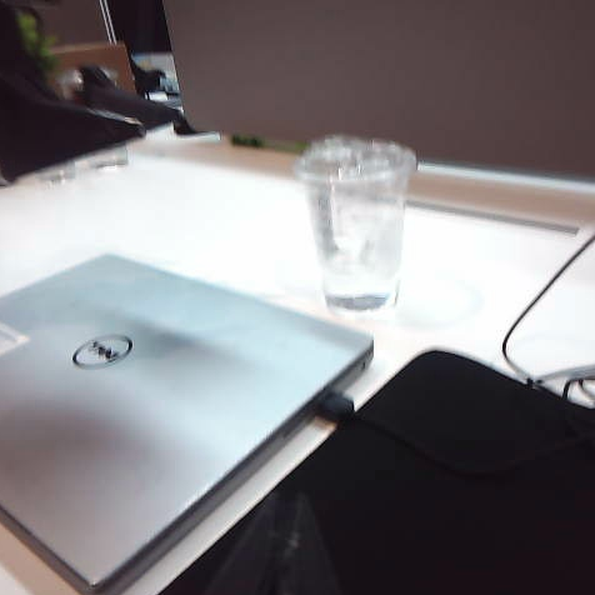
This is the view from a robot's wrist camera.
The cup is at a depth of 421 millimeters.
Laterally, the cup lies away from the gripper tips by 15 millimeters right.
